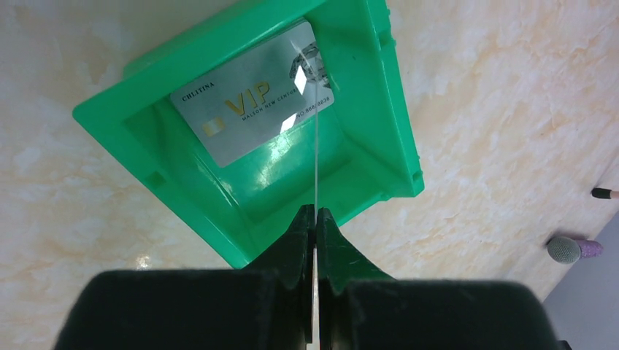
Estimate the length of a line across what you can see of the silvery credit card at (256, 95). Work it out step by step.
True span ≈ 8.4 cm
Opposite edges: (194, 132), (321, 58)
Span in the image = √((321 − 194)² + (132 − 58)²) = 147 px
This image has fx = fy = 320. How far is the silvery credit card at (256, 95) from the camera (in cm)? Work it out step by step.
Distance from the camera = focal length × true span / span in the image = 320 × 8.4 / 147 = 18.3 cm
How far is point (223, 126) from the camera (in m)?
0.18
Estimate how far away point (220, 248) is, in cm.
15.4
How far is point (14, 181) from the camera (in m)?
0.17
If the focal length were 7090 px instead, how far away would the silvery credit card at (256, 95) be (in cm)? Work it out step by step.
Distance from the camera = focal length × true span / span in the image = 7090 × 8.4 / 147 = 405.1 cm
